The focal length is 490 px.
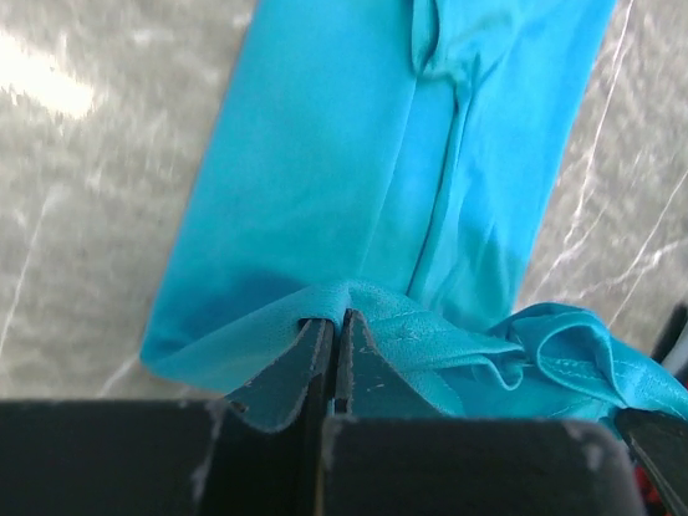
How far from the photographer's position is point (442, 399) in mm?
173

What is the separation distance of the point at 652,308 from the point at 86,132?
494 millimetres

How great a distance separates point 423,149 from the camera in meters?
0.277

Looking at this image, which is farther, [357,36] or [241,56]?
[357,36]

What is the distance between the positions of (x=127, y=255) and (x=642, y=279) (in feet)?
1.436

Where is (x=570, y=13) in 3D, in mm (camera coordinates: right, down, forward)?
(152, -164, 319)

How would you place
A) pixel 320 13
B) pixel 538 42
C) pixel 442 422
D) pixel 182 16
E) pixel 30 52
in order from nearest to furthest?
pixel 442 422
pixel 30 52
pixel 182 16
pixel 320 13
pixel 538 42

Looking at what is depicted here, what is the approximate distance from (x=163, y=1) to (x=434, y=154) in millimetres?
157

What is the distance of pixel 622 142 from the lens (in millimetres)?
388

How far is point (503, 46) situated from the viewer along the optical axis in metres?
0.281

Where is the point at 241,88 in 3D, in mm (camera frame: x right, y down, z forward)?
(-46, -77, 224)

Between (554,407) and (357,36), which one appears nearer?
(554,407)

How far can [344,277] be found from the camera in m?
0.262

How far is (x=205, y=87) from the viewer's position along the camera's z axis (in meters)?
0.219

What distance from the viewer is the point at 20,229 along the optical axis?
194mm

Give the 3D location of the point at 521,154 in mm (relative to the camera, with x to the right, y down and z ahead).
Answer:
(120, -70, 324)

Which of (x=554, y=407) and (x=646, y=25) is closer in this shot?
(x=554, y=407)

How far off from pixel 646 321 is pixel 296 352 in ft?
1.532

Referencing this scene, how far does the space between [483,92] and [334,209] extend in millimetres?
119

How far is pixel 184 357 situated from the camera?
0.715ft

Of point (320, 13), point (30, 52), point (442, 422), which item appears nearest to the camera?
point (442, 422)

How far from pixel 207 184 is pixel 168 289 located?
51 mm

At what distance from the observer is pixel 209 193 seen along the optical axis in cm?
22.5
